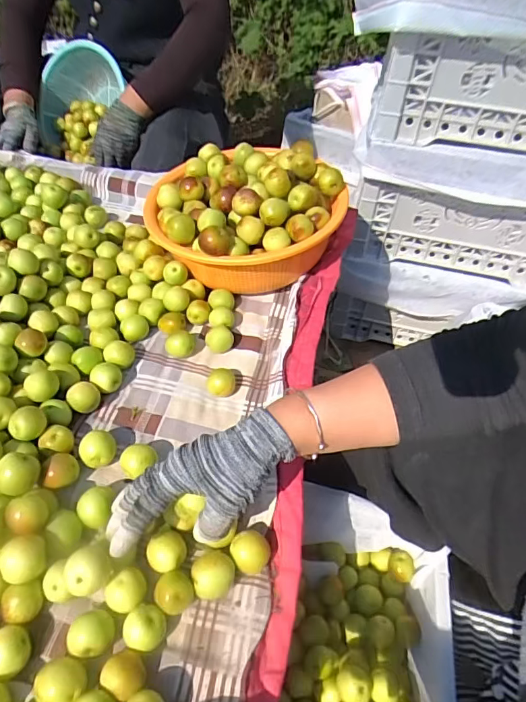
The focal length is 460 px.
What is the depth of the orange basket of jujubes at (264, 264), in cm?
61.6
